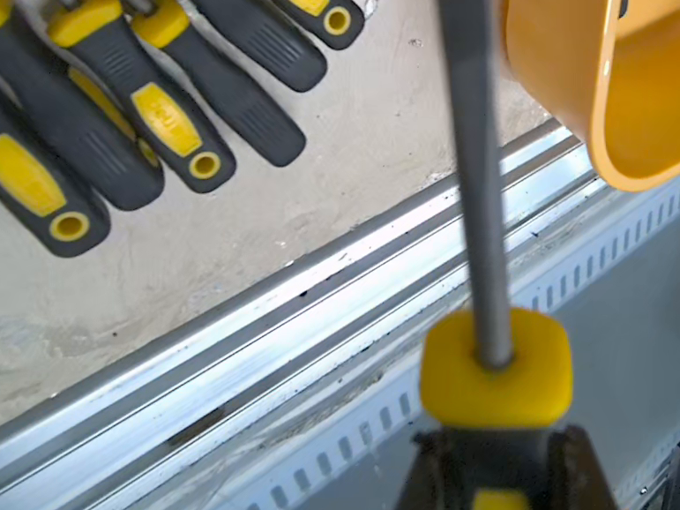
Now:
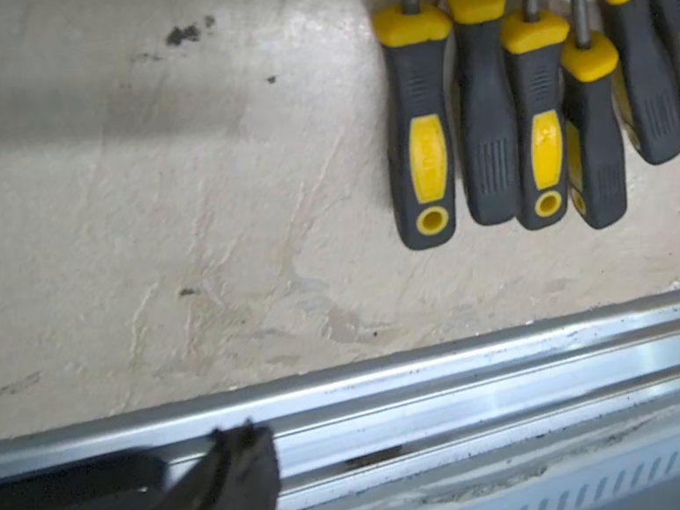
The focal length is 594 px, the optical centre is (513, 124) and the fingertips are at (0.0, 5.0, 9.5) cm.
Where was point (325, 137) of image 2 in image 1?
out of view
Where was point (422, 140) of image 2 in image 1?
[3, 161]
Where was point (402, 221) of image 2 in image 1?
[40, 237]
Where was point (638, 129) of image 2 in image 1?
[264, 65]
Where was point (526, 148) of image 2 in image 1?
[142, 125]
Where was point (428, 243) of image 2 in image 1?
[81, 246]
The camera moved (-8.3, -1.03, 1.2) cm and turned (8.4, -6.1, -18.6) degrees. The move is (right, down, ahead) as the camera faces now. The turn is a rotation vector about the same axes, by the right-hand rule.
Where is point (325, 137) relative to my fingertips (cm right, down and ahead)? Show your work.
In image 1: out of view, so can't triangulate
Estimated depth: about 14.4 cm
Right of the camera = (x - centre x) * depth / focal length = (325 - 513) * 14.4 / 594 = -4.6 cm
Down from the camera = (y - centre y) * depth / focal length = (137 - 124) * 14.4 / 594 = 0.3 cm
From the fingertips = (right, down, depth) - fingertips = (-4.6, 0.3, 14.4) - (0.0, 5.0, 9.5) = (-4.6, -4.7, 4.9) cm
Between the fingers? no
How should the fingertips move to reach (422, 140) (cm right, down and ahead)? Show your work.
In image 1: (3, 161)
Lens distortion: small
Corrected for the turn = (3, 161) rotated by (-8.4, 6.1, 18.6) degrees = (103, 98)
Disparity in x = 103 - 422 = -319 px
Pixels from centre = 103 - 513 = -410 px
Depth = (focal length * move right - pixels from centre * move ahead) / disparity = (594 * (-8.3) - (-410) * 1.2) / (-319) = (-4930.2 - (-492)) / (-319) = -4438.2 / (-319) = 13.9 cm
Right of the camera = (x - centre x) * depth / focal length = (422 - 513) * 13.9 / 594 = -2.1 cm
Down from the camera = (y - centre y) * depth / focal length = (140 - 124) * 13.9 / 594 = 0.4 cm
From the fingertips = (right, down, depth) - fingertips = (-2.1, 0.4, 13.9) - (0.0, 5.0, 9.5) = (-2.1, -4.6, 4.4) cm
Between the fingers? no
